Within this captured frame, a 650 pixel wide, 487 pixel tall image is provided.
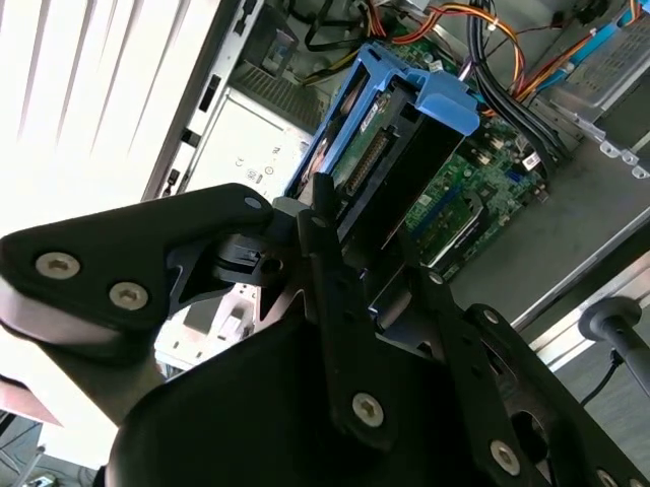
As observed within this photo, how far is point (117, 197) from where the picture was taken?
19.93 inches

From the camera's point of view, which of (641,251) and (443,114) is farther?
(641,251)

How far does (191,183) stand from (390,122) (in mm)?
229

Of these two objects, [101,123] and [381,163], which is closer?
[381,163]

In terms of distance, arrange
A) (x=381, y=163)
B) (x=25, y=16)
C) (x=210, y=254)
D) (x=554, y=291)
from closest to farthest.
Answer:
(x=210, y=254) → (x=381, y=163) → (x=554, y=291) → (x=25, y=16)

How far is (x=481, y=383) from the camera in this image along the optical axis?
0.270 feet

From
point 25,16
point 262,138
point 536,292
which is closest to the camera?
point 262,138

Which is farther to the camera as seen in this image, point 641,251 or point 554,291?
point 554,291

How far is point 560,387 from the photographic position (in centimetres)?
9.8

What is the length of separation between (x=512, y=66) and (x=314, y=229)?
390 millimetres

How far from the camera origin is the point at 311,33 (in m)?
0.338

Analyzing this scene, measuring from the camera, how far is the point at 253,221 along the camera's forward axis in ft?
0.349

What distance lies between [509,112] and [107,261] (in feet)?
1.195

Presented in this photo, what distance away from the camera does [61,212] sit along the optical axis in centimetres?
52.2

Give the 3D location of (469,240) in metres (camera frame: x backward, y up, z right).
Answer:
(-0.488, 0.000, 0.177)

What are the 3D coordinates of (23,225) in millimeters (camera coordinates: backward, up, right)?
(-535, 21, -404)

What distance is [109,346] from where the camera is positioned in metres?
0.065

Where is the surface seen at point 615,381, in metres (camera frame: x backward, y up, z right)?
(-1.934, -0.687, 1.421)

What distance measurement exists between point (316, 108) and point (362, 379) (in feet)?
1.065

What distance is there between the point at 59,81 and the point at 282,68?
30.9cm

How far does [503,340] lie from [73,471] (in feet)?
9.947

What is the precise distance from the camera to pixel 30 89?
43.7 centimetres

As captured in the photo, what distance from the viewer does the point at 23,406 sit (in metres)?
0.079
